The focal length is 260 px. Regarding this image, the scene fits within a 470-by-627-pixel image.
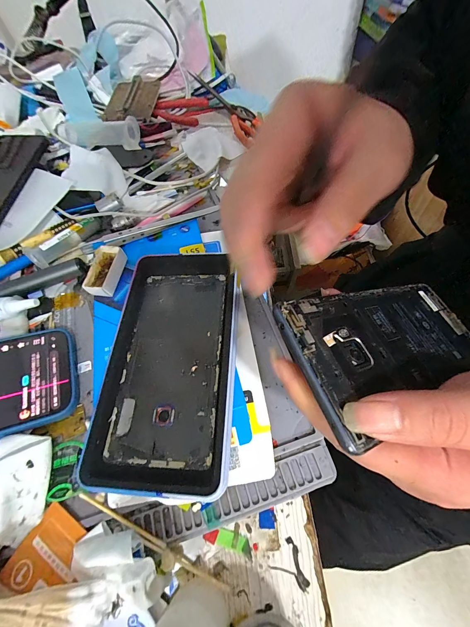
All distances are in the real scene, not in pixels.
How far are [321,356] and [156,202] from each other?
283mm

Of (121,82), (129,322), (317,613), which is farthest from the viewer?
(121,82)

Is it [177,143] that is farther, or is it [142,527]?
[177,143]

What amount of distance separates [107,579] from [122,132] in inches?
17.71

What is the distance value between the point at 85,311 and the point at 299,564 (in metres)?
0.267

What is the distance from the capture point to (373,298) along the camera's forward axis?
0.571 ft

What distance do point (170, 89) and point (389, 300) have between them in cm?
49.8

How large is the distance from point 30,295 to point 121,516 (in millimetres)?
225

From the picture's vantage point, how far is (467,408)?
102 mm

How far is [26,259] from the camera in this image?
0.277 metres

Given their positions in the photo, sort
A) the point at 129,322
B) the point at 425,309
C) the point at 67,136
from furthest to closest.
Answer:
the point at 67,136 → the point at 129,322 → the point at 425,309

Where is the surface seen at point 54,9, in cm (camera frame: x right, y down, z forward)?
(-33.6, -56.7, 48.7)

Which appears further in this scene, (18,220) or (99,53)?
(99,53)

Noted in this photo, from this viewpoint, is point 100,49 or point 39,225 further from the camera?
point 100,49

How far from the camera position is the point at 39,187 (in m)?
0.301

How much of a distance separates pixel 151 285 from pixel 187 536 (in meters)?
0.190

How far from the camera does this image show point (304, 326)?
5.17 inches

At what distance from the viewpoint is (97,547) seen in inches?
6.29

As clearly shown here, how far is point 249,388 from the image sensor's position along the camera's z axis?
0.659 feet

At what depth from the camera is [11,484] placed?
0.172 meters

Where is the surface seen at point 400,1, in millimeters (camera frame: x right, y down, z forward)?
(378, -712, 597)

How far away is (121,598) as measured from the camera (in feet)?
0.477

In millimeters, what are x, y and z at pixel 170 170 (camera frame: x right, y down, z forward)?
(-87, -192, 351)
